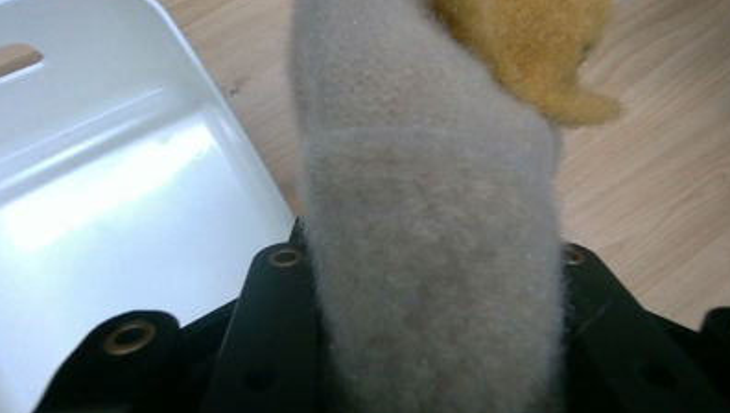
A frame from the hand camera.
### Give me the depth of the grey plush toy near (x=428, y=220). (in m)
Looks like 0.061 m.

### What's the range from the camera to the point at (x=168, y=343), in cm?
Estimated at 6.6 cm.

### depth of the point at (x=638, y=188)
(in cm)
29.2 cm, roughly.

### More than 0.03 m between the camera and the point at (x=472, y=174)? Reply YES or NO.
YES

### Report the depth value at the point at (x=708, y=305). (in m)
Estimated at 0.287 m.

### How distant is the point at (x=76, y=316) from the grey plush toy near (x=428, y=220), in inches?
Close to 10.4 in.

